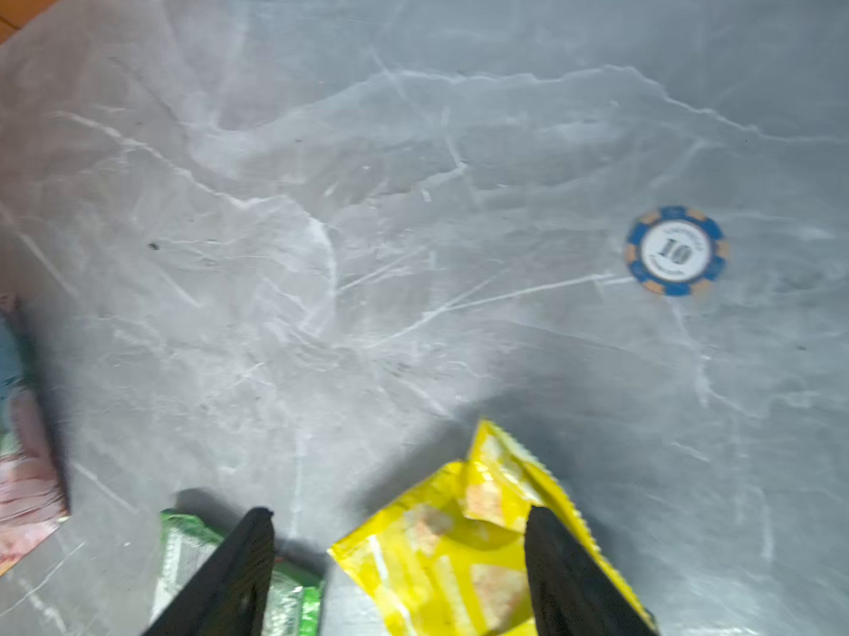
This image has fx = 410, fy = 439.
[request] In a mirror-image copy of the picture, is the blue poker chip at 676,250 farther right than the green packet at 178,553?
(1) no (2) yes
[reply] 1
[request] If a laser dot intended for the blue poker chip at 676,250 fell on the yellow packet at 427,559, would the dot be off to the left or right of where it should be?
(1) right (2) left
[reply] 2
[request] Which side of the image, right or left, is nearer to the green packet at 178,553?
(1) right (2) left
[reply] 2
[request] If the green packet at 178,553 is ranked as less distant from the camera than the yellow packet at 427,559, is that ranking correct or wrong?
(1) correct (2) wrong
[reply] 2
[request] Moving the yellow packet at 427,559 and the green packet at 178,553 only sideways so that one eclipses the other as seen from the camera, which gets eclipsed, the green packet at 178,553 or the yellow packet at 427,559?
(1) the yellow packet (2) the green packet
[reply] 2
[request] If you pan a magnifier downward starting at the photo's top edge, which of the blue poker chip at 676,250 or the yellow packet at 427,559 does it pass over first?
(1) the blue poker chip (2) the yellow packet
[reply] 1
